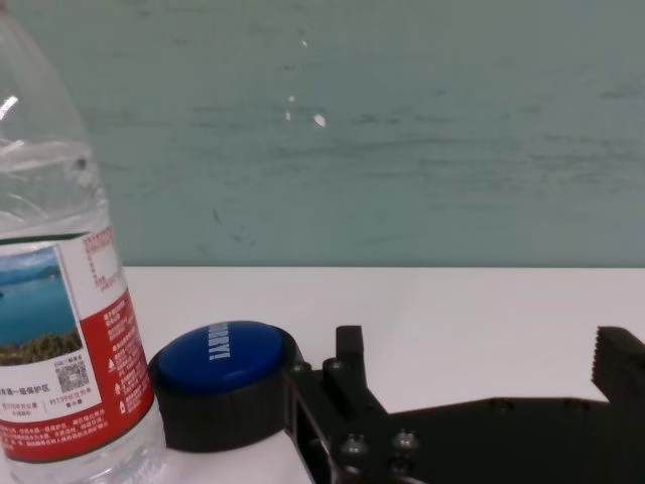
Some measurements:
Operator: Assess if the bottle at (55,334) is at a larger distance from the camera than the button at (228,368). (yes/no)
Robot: No
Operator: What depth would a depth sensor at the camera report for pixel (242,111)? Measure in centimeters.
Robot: 50.1 cm
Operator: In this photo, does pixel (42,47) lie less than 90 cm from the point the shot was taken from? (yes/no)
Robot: Yes
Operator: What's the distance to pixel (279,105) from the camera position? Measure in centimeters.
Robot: 49.1 cm
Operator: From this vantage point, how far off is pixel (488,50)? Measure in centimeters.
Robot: 43.6 cm
